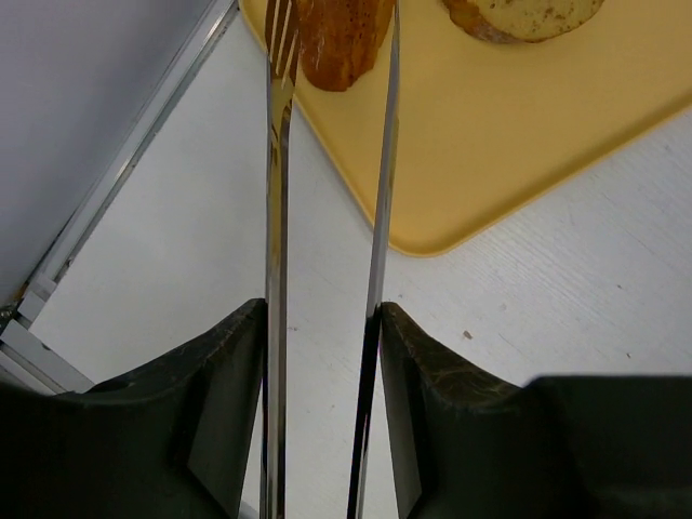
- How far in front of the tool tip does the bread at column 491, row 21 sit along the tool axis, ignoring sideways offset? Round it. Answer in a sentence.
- For the fingertips to be even with the bread at column 491, row 21, the arm must advance 17 centimeters.
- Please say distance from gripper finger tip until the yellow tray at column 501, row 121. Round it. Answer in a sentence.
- Measured from the fingertips, the yellow tray is 19 centimeters away.
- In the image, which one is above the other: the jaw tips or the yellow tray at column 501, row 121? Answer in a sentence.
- In the image, the yellow tray at column 501, row 121 is above the jaw tips.
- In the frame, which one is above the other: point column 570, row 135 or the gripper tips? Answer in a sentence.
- In the frame, point column 570, row 135 is above the gripper tips.
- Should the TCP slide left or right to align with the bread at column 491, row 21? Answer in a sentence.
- For alignment with the bread at column 491, row 21, the direction of travel is right.
